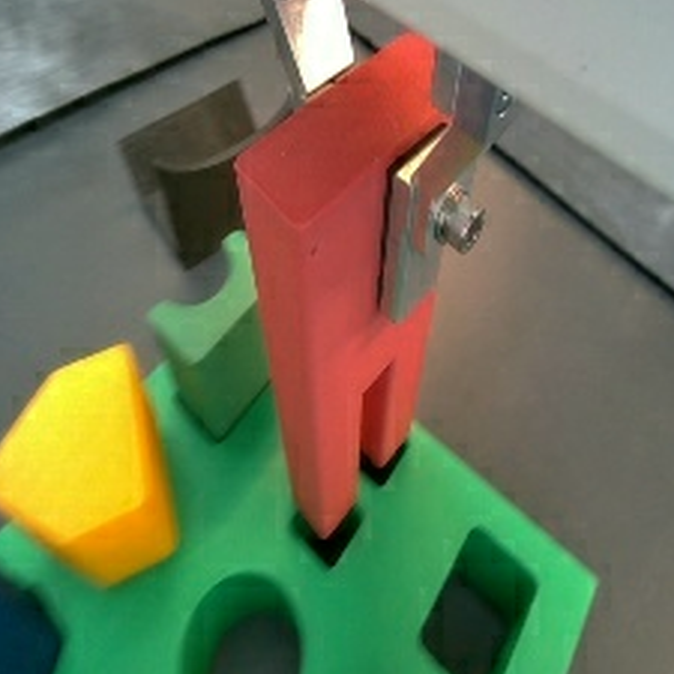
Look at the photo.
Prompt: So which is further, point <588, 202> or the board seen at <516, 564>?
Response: point <588, 202>

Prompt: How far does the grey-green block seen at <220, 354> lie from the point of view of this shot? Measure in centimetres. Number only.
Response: 21.7

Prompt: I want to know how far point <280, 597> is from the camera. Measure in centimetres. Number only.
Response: 22.1

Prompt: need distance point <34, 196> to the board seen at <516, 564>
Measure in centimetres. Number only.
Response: 44.6

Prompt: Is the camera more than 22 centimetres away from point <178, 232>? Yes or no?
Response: yes

